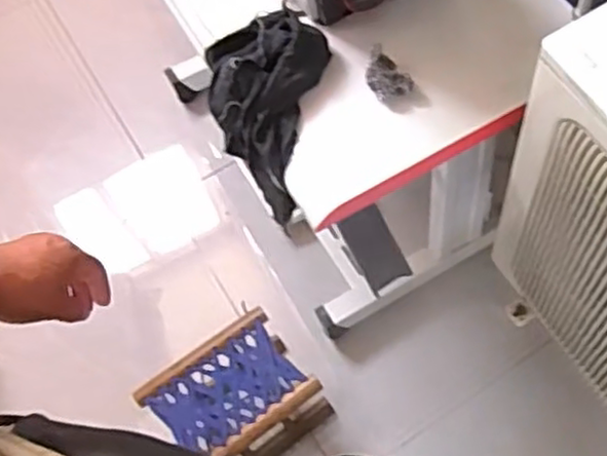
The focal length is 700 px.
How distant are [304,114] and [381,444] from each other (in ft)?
2.831

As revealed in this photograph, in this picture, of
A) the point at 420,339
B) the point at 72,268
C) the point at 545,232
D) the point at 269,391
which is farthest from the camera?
the point at 420,339

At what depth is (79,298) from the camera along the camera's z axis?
0.729m

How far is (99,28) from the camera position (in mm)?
2297

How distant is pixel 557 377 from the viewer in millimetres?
1398

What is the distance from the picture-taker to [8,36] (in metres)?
2.281

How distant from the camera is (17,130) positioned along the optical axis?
2361mm

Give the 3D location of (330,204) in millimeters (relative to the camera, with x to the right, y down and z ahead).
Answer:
(36, -28, 861)

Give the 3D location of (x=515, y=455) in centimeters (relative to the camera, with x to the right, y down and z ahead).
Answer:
(44.5, 47.9, 140.9)

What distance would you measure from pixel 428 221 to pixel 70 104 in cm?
136.1

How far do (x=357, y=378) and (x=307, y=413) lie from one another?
14.6 centimetres

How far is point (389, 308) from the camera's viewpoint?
1595mm

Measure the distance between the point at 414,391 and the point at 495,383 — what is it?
179 mm

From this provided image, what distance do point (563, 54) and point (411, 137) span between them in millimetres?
253

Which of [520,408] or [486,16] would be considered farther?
[520,408]

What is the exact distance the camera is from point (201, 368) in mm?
1385

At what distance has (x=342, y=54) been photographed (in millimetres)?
945

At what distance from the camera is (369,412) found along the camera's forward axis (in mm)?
1525

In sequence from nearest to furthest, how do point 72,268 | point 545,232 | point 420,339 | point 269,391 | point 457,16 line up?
1. point 72,268
2. point 545,232
3. point 457,16
4. point 269,391
5. point 420,339

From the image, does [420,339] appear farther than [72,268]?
Yes

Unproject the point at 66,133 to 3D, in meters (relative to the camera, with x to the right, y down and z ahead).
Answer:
(-0.727, -0.299, 2.386)

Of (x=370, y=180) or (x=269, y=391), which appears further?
(x=269, y=391)

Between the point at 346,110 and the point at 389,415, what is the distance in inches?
33.22
